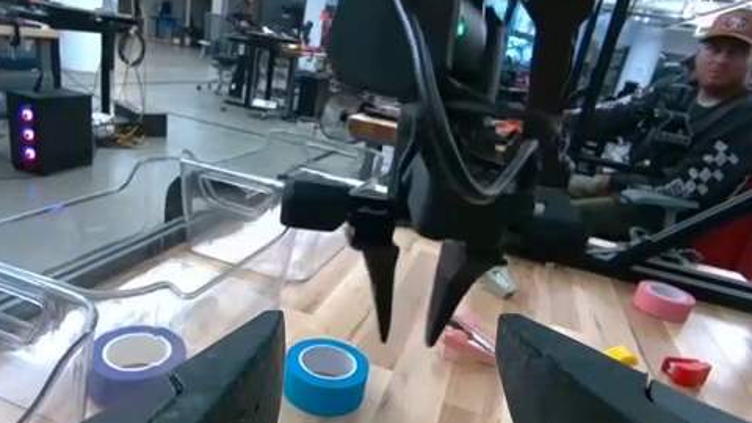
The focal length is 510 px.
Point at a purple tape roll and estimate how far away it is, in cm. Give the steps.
Location: (141, 353)
Edge pixels: (88, 382), (173, 332)
Size in the image = sqrt((173 - 88)^2 + (382 - 332)^2) = 99 px
Physical size ≈ 6.3 cm
Distance = focal length * physical size / size in the image = 510 * 6.3 / 99 = 32.5 cm
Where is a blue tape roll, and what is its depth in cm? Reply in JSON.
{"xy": [325, 362], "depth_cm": 37.3}
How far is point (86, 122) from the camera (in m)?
3.537
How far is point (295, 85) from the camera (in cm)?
479.8
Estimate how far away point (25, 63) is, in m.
3.591
